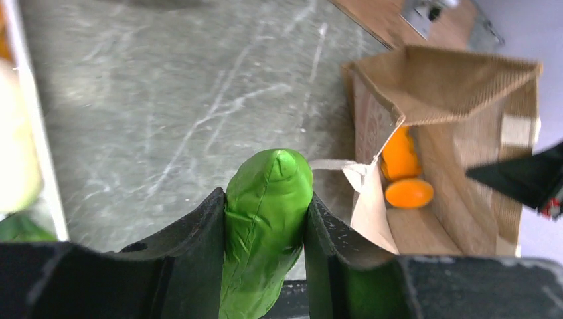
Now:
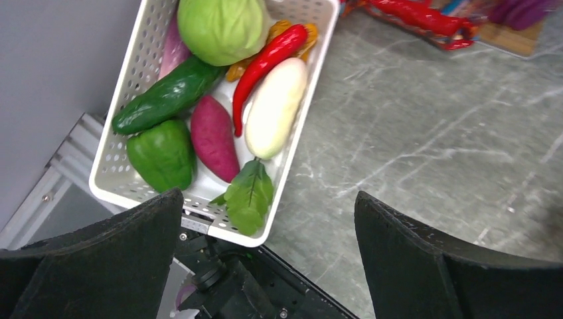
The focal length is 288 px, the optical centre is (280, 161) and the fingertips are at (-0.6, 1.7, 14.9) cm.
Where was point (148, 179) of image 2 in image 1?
out of view
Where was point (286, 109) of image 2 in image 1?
[19, 137]
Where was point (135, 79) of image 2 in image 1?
out of view
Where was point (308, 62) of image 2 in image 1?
[11, 58]
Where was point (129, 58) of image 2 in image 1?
out of view
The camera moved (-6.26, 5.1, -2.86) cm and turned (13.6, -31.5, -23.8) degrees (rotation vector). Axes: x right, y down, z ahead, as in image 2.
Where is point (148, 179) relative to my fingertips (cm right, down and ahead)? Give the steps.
In image 1: out of view, so can't triangulate
Depth ≈ 34.7 cm
Right of the camera ≈ -16.1 cm
Down from the camera ≈ 2.2 cm
Offset = (right, down, depth) - fingertips = (-16.1, 2.2, 34.7) - (-0.6, 1.7, 14.9) = (-15.5, 0.5, 19.8) cm
Would closing now pinch that exact spot? no
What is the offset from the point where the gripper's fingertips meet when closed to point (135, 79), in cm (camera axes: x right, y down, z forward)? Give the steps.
In image 1: out of view, so can't triangulate
Depth ≈ 33.2 cm
Right of the camera ≈ -17.0 cm
Down from the camera ≈ -9.5 cm
Offset = (right, down, depth) - fingertips = (-17.0, -9.5, 33.2) - (-0.6, 1.7, 14.9) = (-16.4, -11.2, 18.3) cm
Would closing now pinch that exact spot? no
